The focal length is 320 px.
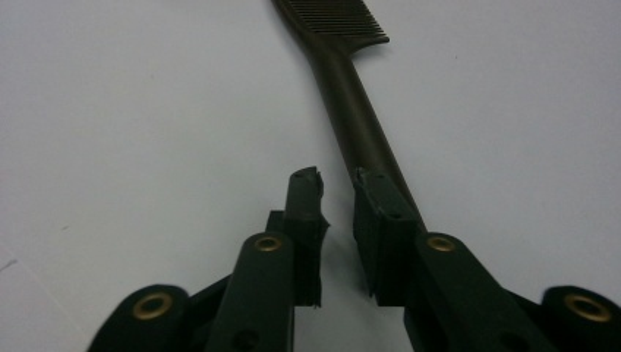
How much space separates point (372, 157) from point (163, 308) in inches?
2.87

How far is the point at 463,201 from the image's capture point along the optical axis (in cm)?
13.3

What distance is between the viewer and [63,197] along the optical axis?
11.9 cm

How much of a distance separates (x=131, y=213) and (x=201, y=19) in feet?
0.355

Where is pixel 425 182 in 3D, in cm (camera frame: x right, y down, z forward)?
(4.9, 0.3, 13.5)

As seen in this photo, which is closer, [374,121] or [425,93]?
[374,121]

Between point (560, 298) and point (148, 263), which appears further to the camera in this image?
point (148, 263)

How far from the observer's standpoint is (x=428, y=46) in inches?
6.80

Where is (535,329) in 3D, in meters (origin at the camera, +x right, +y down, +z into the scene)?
(0.035, 0.024, 0.048)

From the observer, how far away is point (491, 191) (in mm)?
136

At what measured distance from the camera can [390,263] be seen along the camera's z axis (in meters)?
0.075

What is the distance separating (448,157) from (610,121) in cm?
9.5

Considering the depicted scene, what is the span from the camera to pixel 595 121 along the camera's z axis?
0.527ft

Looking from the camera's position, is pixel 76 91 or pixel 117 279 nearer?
pixel 117 279

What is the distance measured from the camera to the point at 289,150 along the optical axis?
0.136 m

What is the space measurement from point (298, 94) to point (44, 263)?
0.384 ft

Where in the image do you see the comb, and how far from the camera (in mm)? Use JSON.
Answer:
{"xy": [349, 96], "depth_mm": 131}

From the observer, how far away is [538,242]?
0.128m
